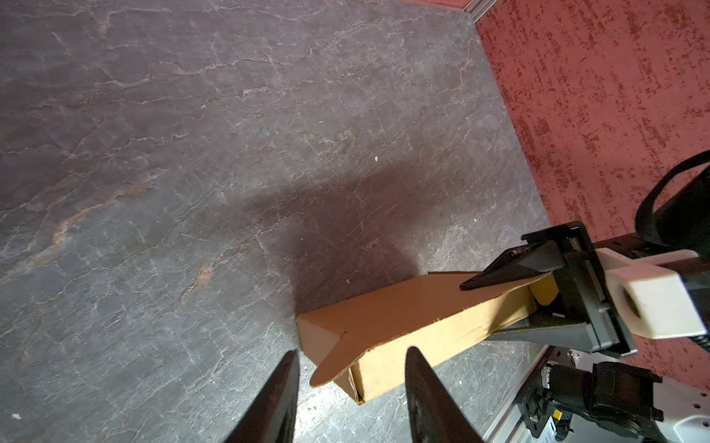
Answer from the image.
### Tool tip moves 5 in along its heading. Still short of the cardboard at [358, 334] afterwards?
no

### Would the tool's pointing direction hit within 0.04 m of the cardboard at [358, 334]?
no

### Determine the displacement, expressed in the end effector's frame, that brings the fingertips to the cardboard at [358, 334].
right by 0.2 in / down by 2.4 in / forward by 2.5 in

